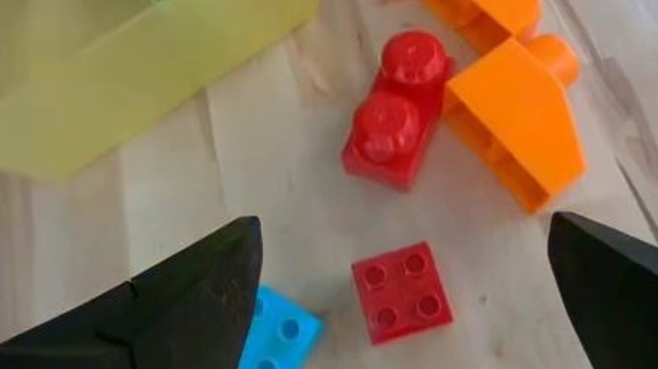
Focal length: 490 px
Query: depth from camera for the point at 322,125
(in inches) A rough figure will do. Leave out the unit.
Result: 9
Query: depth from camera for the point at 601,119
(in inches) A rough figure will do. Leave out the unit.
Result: 9
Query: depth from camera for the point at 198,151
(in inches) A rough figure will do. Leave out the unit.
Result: 10
